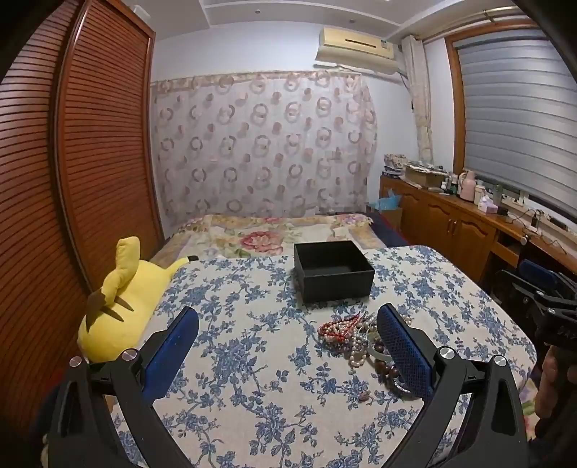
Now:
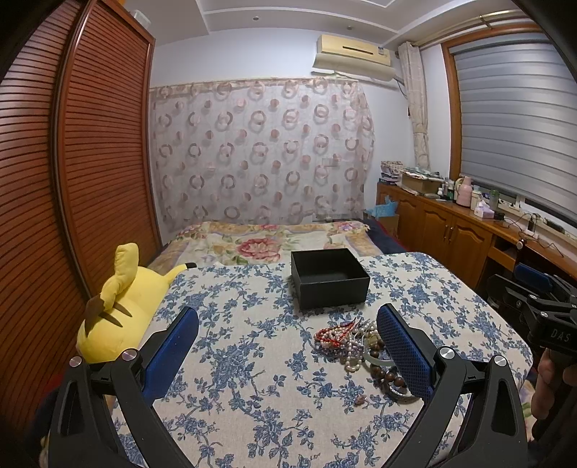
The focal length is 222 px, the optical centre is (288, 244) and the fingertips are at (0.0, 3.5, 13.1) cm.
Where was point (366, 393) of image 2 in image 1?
[371, 389]
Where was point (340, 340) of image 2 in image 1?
[344, 334]
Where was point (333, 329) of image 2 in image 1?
[337, 323]
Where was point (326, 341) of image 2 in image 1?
[330, 335]
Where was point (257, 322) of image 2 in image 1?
[260, 315]
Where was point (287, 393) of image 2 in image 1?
[290, 389]
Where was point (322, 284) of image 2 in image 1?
[326, 277]
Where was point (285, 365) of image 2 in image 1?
[288, 360]
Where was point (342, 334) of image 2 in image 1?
[346, 328]
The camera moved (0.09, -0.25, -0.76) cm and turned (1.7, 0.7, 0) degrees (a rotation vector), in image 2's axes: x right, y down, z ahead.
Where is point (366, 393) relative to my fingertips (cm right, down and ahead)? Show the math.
In image 1: (371, 389)
Lens distortion: too large to triangulate
Depth by eye ≈ 22.2 cm
Right of the camera ≈ 9.9 cm
Down from the camera ≈ 18.9 cm
Offset = (right, down, depth) - fingertips = (9.9, 18.9, 22.2) - (0.0, 3.5, 13.1) = (9.9, 15.4, 9.1) cm
Between the fingers? no
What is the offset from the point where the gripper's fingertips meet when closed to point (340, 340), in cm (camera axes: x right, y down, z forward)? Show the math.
In image 1: (344, 334)
Lens distortion: small
Corrected for the turn = (344, 334) rotated by (-1.7, -0.7, 0) degrees = (342, 341)
Parallax in x = 342 - 340 = 2 px, too small to triangulate
Depth by eye ≈ 28.6 cm
Right of the camera ≈ 7.3 cm
Down from the camera ≈ 13.4 cm
Offset = (right, down, depth) - fingertips = (7.3, 13.4, 28.6) - (0.0, 3.5, 13.1) = (7.3, 9.9, 15.5) cm
Between the fingers? no
